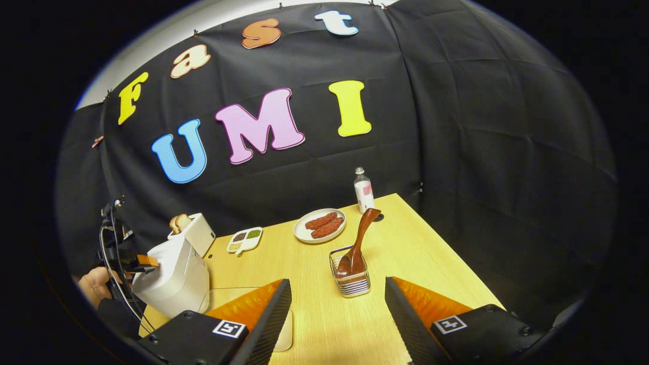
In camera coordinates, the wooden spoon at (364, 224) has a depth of 37.9 centimeters.
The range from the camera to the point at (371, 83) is 78.8 centimeters.
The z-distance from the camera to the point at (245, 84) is 69.7 centimeters.
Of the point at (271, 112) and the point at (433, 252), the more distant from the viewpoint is the point at (271, 112).
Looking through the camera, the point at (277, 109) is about 75.4 centimeters away.
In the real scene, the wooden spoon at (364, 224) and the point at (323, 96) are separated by 67.3 centimeters, point to point.
